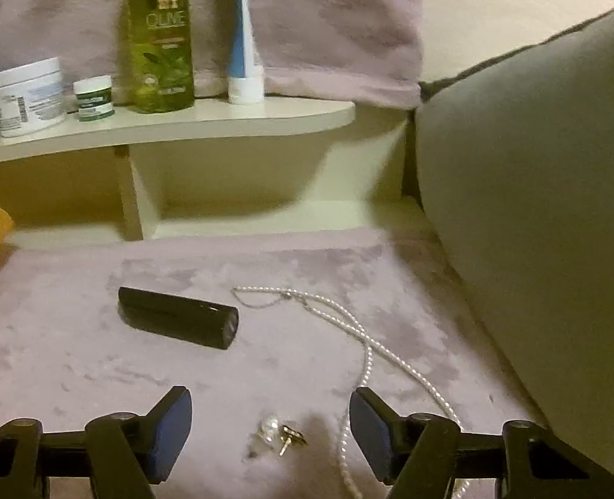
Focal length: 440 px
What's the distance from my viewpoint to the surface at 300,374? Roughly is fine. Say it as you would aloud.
twenty-two centimetres
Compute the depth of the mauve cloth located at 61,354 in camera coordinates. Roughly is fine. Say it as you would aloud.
twenty-two centimetres
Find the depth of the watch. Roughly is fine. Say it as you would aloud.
no watch in this image
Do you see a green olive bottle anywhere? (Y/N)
Y
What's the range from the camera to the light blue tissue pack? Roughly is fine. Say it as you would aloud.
not visible
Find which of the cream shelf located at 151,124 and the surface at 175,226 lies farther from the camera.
the surface at 175,226
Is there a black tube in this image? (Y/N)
Y
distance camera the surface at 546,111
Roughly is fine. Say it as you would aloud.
twenty centimetres
